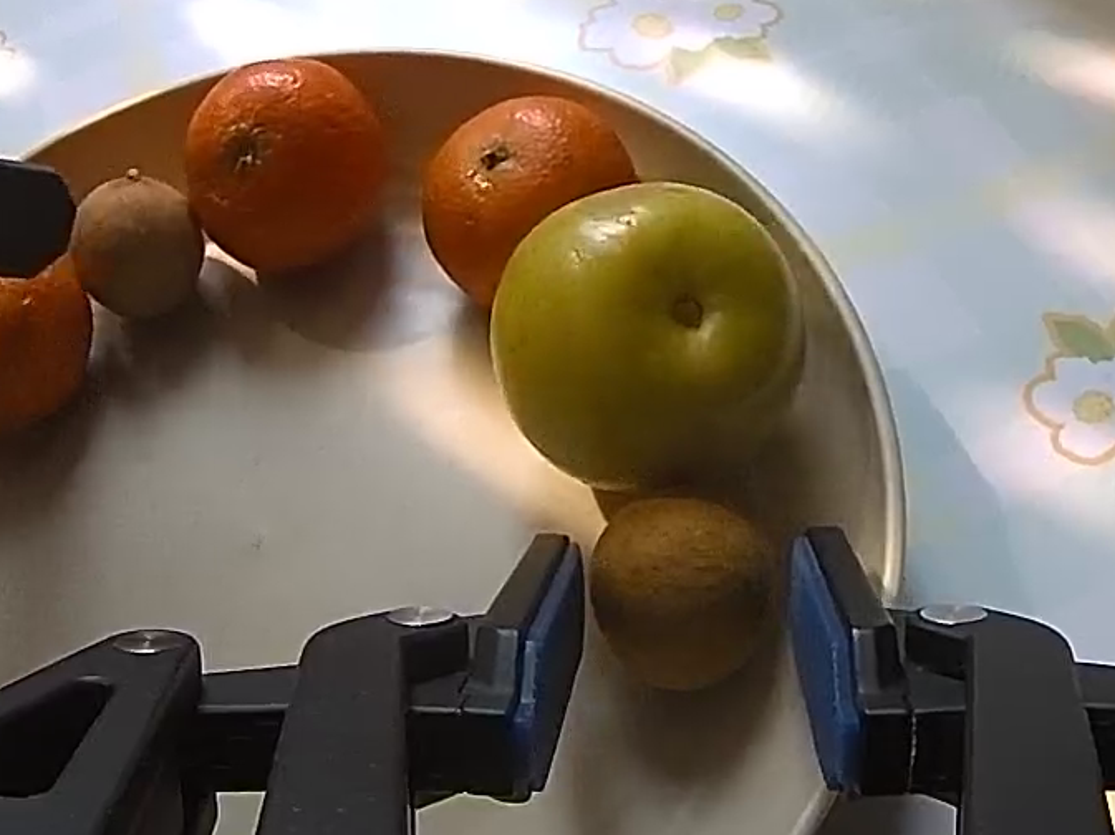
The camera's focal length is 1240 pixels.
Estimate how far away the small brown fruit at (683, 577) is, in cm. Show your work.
Actual size ≈ 2.7 cm
Endpoints: (675, 692), (690, 497)
Size in pixels = √((690 - 675)² + (692 - 497)²) = 196 px
Depth = focal length × actual size / size in pixels = 1240 × 2.7 / 196 = 17.1 cm
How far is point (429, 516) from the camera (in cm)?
19.7
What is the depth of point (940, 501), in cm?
19.9
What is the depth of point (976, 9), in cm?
28.6
